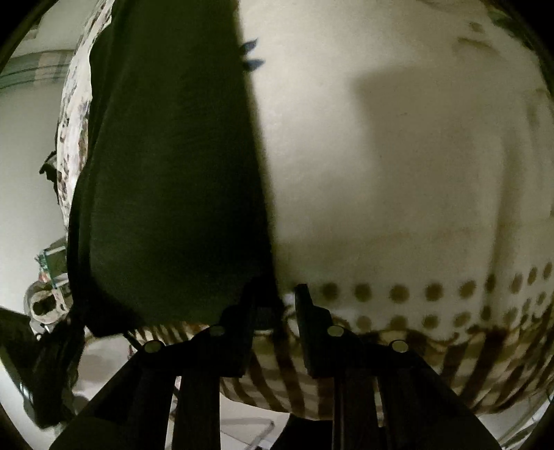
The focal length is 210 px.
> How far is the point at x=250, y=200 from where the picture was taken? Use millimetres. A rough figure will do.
The point at x=250, y=200 is at a depth of 108 mm.
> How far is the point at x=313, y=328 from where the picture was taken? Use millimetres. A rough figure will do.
The point at x=313, y=328 is at a depth of 85 mm.
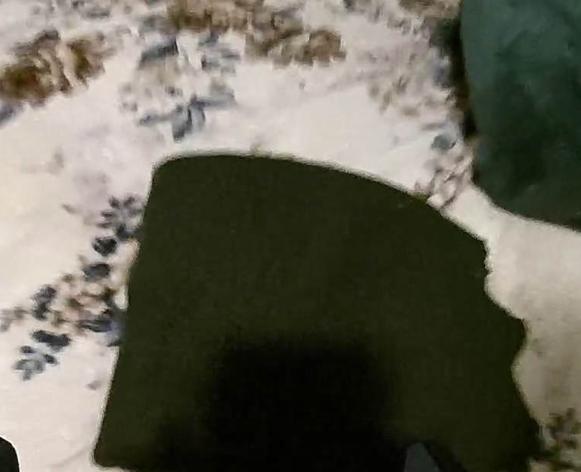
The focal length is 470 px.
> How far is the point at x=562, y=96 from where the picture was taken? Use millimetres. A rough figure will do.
The point at x=562, y=96 is at a depth of 399 mm.
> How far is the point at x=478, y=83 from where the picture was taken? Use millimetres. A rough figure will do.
The point at x=478, y=83 is at a depth of 438 mm.
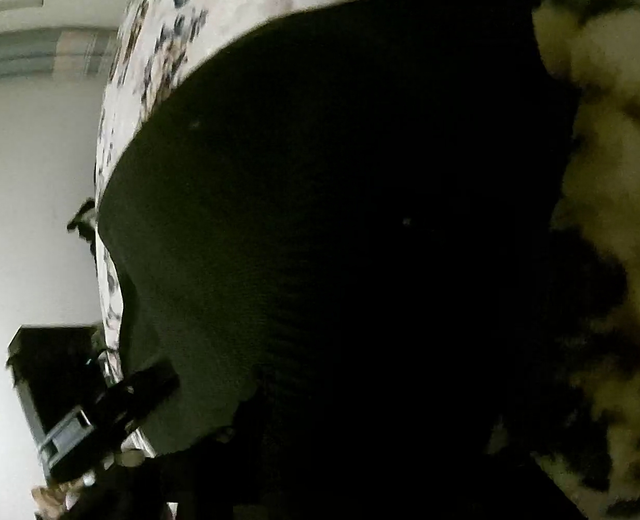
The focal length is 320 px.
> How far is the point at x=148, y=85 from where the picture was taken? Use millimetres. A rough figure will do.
The point at x=148, y=85 is at a depth of 321 mm.
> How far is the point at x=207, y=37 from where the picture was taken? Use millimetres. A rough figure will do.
The point at x=207, y=37 is at a depth of 200 mm.
